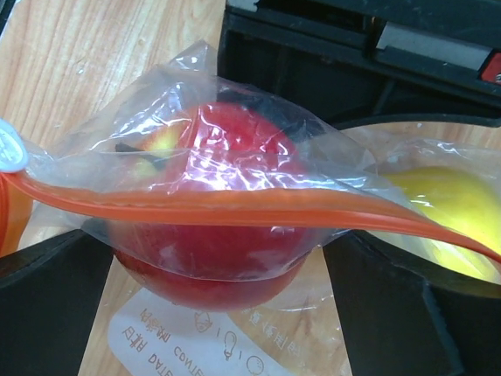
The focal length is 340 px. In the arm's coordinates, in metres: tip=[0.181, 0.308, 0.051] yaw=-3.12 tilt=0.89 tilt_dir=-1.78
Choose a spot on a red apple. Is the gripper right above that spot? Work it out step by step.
Red apple: pixel (202, 267)
Going straight down, the gripper lands at: (218, 221)
Error right in the image ~ -0.015 m
Error up in the image ~ -0.008 m
Image right, in the arm's axes = (cos(yaw), sin(yaw)) = (cos(-3.12), sin(-3.12)) = (-1.000, -0.022)
Image up, in the arm's axes = (-sin(yaw), cos(yaw)) = (0.022, -1.000)
Move = error right * image right + error up * image up = -0.015 * (-1.000, -0.022) + (-0.008) * (0.022, -1.000) = (0.015, 0.008) m
Goal = tip + move = (0.181, 0.308) + (0.015, 0.008) = (0.196, 0.316) m
Length of the move = sqrt(0.015**2 + 0.008**2) = 0.017 m
Lined up (within 0.02 m)? 0.017 < 0.02, so yes
